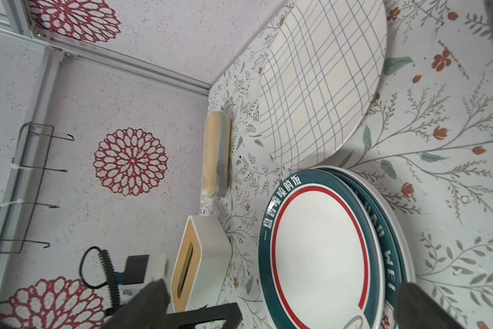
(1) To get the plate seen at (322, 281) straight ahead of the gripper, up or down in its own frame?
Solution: Down.
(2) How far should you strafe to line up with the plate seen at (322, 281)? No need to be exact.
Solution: 4 centimeters to the right.
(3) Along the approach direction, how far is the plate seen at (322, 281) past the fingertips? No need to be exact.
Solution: 15 centimeters.
